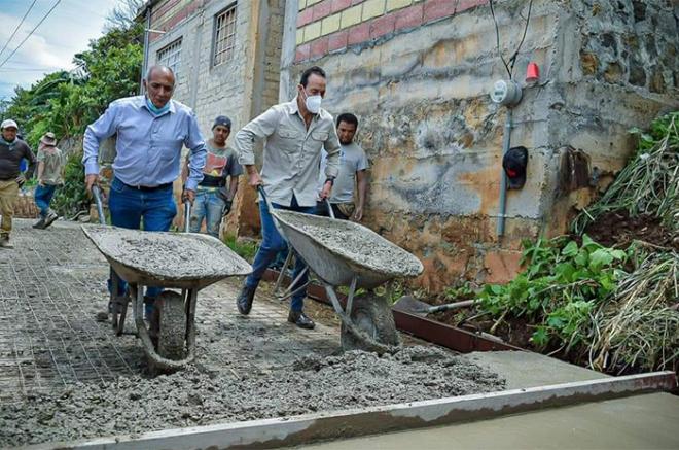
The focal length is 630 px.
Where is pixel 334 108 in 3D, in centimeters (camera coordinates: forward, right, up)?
(707, -5, 131)

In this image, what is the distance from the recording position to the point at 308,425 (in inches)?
85.7

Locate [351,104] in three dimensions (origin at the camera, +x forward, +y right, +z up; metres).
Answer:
(6.79, 0.13, 1.30)

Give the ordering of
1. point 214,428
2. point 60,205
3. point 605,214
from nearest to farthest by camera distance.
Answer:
point 214,428 → point 605,214 → point 60,205

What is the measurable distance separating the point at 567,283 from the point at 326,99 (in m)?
4.02

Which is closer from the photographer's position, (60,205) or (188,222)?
(188,222)

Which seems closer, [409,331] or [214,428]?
[214,428]

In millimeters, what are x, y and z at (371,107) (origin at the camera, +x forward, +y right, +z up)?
(6480, 335, 1211)

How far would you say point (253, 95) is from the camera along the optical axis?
9828mm

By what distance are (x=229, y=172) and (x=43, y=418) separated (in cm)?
457

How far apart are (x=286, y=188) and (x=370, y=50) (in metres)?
2.52

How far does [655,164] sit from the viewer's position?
4.62 meters

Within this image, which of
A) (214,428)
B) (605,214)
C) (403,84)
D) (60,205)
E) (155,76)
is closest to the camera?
(214,428)

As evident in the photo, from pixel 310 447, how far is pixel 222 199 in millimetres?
4621

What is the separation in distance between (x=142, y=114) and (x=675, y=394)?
136 inches

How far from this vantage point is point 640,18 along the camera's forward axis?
5.11m

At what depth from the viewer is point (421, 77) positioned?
229 inches

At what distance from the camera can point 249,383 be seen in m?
2.75

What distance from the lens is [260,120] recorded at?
4.50 meters

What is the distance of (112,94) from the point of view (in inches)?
660

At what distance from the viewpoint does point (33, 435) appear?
1992mm

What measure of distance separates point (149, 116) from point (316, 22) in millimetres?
3912

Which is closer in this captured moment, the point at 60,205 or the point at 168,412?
the point at 168,412
